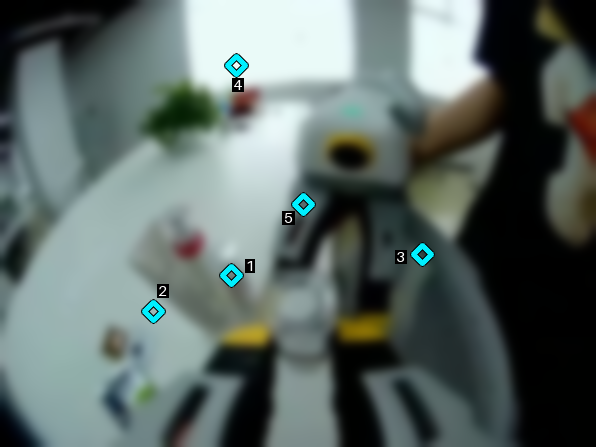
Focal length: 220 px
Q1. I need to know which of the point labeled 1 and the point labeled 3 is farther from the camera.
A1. point labeled 1

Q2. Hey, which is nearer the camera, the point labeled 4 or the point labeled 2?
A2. point labeled 2

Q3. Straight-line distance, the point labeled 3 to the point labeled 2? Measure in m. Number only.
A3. 0.417

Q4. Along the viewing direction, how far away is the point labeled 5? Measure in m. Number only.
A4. 0.162

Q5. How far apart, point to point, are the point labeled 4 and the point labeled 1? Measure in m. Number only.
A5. 2.442

